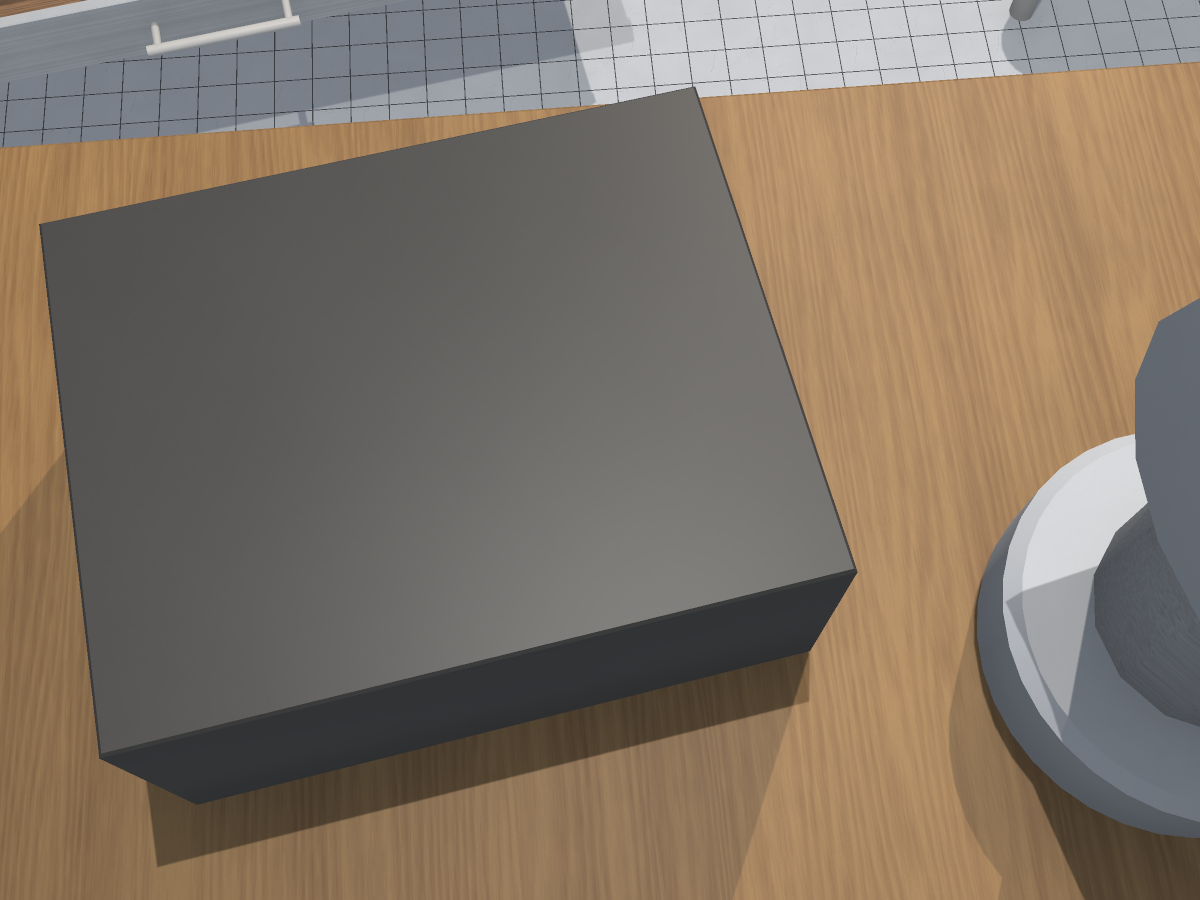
The segment joining the box at (428, 448) and point (1167, 620) has a length of one hundred seventy-eight millimetres.
Checking the box at (428, 448) against point (2, 345), the one with less depth is the box at (428, 448).
In this image, the depth of point (262, 527) is roughly three hundred nineteen millimetres.
Out of point (176, 505) and point (798, 8), closest to the camera is point (176, 505).
